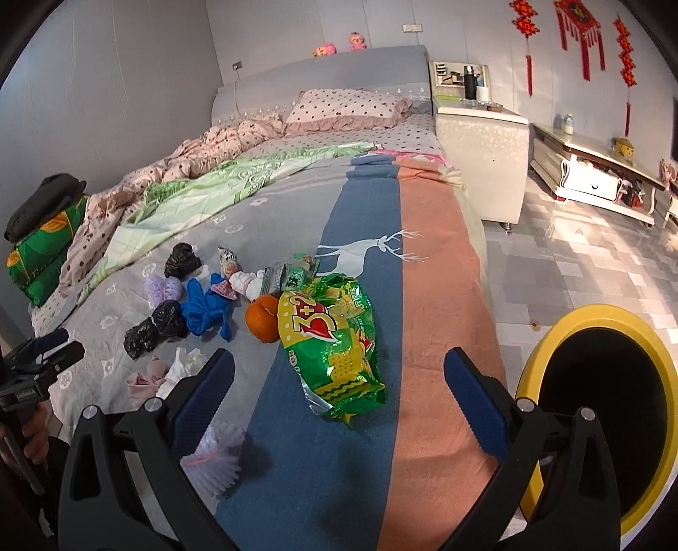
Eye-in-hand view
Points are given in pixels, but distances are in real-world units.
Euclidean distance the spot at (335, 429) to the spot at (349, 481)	1.9 in
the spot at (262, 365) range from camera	10.1 in
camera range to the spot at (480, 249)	14.3 in
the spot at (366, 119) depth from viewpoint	52.5 in
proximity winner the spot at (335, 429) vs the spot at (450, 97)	the spot at (335, 429)
